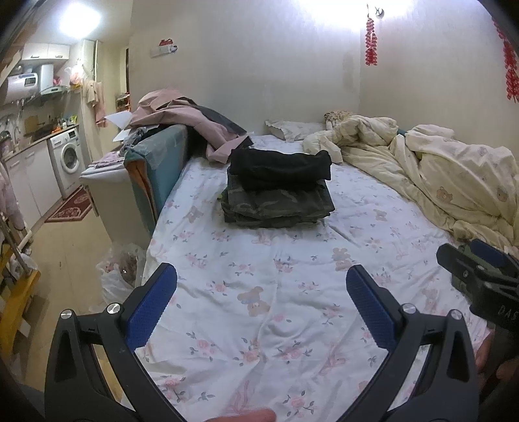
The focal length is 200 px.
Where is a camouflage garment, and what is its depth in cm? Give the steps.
Pixel: (276, 208)
Opposite edges: (221, 197), (334, 208)
Apparent size = √((334 − 221)² + (208 − 197)²) = 114 px
True size ≈ 30.4 cm
Depth = focal length × true size / apparent size = 200 × 30.4 / 114 = 53.3 cm
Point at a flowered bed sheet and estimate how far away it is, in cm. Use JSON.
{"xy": [260, 324], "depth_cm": 29.6}
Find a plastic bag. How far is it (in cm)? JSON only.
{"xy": [121, 268], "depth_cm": 68.6}
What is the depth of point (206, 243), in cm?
46.4
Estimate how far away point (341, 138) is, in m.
1.03
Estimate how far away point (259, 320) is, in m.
0.30
